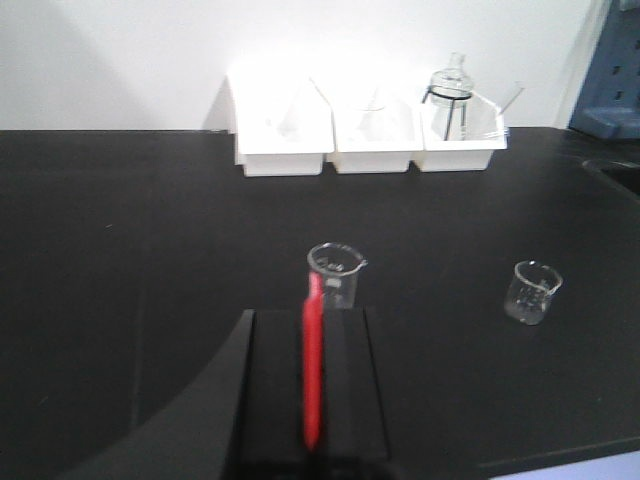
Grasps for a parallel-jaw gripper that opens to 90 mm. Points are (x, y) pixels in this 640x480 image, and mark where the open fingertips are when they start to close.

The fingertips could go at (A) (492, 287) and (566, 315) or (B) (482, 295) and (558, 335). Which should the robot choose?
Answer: A

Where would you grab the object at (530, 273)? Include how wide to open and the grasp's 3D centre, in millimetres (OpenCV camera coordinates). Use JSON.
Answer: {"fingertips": [[499, 282], [562, 307]], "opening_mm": 70, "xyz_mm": [258, 88, 574]}

